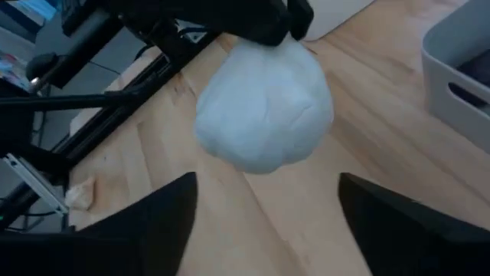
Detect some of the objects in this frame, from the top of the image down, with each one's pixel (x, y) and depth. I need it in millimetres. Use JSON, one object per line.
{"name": "gray plastic bin", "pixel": [464, 35], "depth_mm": 223}
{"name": "white plastic object", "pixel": [266, 109], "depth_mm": 89}
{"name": "beige crumpled piece", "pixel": [80, 196], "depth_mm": 439}

